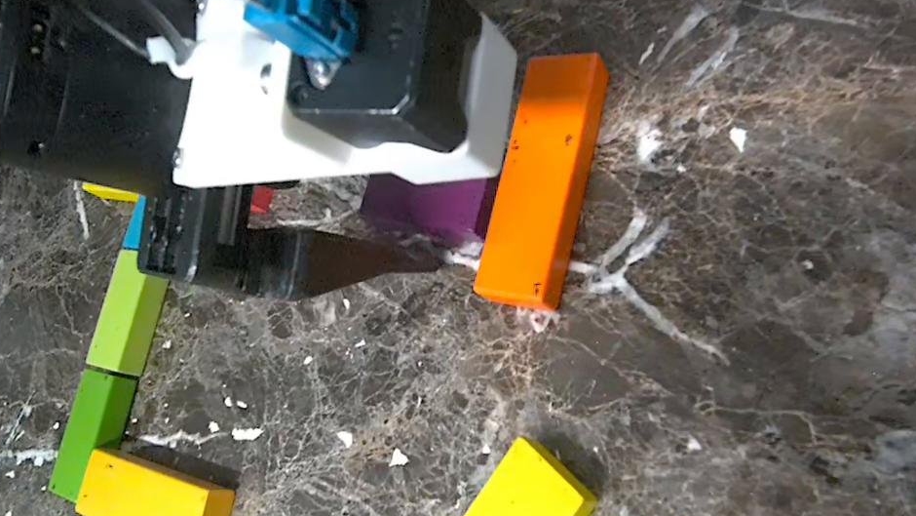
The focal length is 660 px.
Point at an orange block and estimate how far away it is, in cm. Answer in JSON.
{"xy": [565, 80], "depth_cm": 24.2}
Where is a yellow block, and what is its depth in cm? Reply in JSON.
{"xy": [532, 507], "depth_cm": 20.9}
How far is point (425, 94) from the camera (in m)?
0.124
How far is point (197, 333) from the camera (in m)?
0.333
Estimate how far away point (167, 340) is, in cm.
34.3
